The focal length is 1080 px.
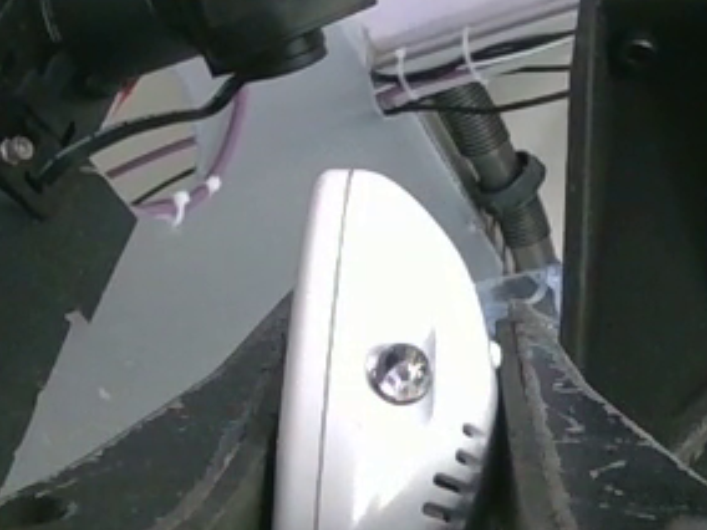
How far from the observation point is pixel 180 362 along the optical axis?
0.53 metres

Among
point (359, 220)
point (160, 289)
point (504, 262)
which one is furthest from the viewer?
point (504, 262)

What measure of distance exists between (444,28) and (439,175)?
0.14 meters

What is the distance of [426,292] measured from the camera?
0.10m

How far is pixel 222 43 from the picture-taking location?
0.44 meters

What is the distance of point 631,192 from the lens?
0.540 feet

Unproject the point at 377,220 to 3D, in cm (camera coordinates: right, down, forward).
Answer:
(0.2, -0.4, 9.9)

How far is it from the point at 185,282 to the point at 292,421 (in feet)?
1.49

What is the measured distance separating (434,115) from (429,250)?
2.726 feet

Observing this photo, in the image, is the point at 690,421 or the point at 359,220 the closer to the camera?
the point at 359,220

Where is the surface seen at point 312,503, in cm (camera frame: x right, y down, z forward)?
(-0.3, 1.9, 8.9)

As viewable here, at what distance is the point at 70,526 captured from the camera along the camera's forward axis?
0.08 m

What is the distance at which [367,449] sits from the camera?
0.296 feet

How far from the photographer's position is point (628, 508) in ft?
0.26

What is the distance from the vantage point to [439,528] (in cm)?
9.1

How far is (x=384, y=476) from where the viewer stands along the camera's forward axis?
0.09m

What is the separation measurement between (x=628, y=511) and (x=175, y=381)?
460 millimetres

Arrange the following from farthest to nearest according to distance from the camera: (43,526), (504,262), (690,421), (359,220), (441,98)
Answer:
(504,262)
(441,98)
(690,421)
(359,220)
(43,526)

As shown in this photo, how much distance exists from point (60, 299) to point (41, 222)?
1.33 inches

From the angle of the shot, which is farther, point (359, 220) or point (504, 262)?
point (504, 262)

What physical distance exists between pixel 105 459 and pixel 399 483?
0.079 ft

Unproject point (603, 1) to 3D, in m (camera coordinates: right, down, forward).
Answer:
(0.040, -0.042, 0.165)

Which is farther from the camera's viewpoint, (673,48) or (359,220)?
(673,48)
